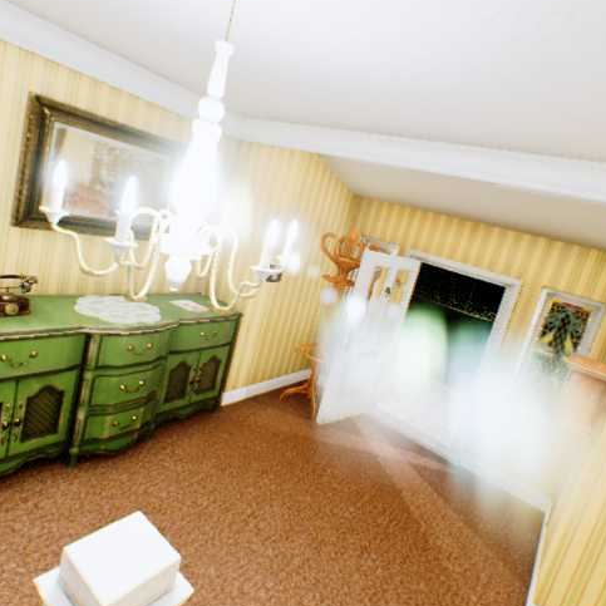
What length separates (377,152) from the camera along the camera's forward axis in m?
3.46

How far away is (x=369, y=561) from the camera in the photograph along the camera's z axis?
315cm

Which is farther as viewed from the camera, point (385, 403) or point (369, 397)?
point (385, 403)

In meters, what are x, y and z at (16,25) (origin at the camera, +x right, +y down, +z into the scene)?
(-1.92, -1.87, 2.70)

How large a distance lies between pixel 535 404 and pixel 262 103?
908 centimetres

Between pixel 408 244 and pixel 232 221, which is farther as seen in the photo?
pixel 408 244

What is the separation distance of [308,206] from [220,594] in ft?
12.2

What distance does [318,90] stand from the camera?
8.56ft

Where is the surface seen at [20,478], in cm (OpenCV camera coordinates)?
(-207, 128, 312)

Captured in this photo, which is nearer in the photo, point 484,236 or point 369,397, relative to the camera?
point 484,236

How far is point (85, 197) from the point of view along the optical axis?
11.4ft

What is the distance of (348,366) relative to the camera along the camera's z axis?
15.8ft

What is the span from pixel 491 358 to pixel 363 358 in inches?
57.6

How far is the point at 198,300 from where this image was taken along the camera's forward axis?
4378 millimetres

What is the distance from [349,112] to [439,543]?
363 cm

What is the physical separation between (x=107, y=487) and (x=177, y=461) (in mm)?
612

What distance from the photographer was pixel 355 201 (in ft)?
18.2

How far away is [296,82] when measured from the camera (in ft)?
8.37

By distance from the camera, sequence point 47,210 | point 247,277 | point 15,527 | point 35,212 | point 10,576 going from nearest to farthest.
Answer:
1. point 47,210
2. point 10,576
3. point 15,527
4. point 35,212
5. point 247,277

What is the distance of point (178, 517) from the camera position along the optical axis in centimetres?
312

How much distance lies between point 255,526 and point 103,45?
382 cm

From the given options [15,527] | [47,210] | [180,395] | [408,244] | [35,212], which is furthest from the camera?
[408,244]

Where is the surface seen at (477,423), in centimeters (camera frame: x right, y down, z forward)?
(206, 140, 471)
